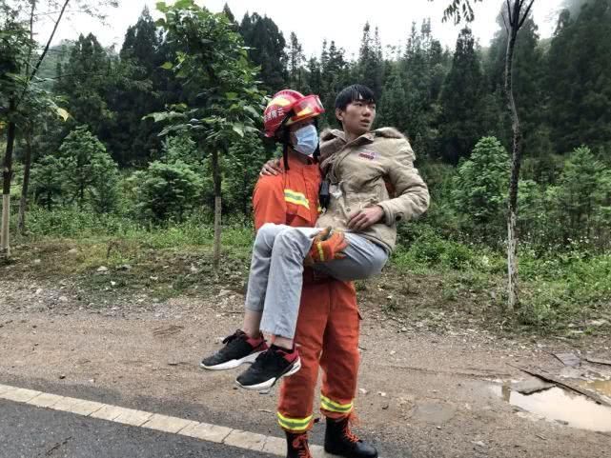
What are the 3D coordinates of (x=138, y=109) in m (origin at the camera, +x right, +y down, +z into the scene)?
(-15.44, -11.11, 45.66)

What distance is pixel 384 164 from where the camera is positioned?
8.05 feet

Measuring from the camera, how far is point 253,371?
212 cm

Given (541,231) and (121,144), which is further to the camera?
(121,144)

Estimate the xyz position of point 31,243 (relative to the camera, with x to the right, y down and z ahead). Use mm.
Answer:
(-5259, 275, 9484)

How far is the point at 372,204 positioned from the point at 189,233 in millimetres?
8825

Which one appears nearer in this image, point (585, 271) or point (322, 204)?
point (322, 204)

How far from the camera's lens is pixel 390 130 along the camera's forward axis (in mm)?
2555

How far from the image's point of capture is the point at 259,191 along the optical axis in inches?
95.3

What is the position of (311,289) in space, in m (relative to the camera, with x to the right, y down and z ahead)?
(0.03, 0.30, 2.46)

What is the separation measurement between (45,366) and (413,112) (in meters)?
52.3

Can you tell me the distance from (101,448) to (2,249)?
244 inches

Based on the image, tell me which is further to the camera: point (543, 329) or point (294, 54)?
point (294, 54)

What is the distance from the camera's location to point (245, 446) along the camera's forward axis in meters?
2.88

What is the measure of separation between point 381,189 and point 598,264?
717cm

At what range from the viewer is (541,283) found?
6.93 metres

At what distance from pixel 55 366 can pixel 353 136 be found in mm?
3290

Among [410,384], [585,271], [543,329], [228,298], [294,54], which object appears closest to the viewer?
[410,384]

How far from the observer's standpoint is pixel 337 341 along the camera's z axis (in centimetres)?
255

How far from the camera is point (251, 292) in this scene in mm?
2322

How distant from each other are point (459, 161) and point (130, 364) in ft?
147

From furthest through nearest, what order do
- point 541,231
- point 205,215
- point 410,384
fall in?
point 205,215 > point 541,231 > point 410,384

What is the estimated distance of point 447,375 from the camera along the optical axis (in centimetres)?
412
